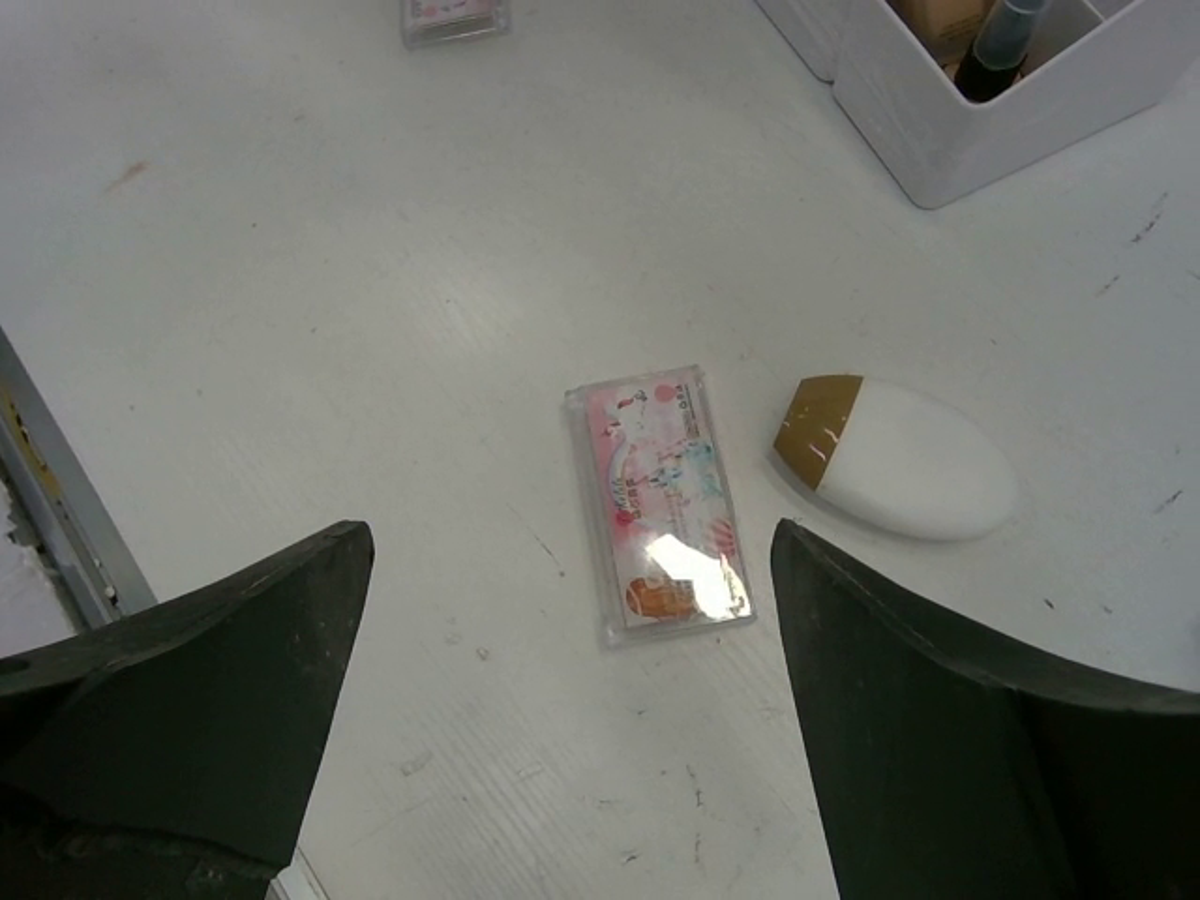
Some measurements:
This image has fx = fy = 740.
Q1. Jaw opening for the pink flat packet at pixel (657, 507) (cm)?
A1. 6.5cm

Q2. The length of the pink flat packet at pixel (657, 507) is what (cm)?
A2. 11.4cm

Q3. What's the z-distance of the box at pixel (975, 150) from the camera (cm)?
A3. 32.0cm

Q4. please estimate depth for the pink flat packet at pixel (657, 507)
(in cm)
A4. 31.4cm

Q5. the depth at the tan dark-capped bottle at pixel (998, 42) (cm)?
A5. 28.7cm

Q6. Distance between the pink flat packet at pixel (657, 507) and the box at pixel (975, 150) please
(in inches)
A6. 8.3in

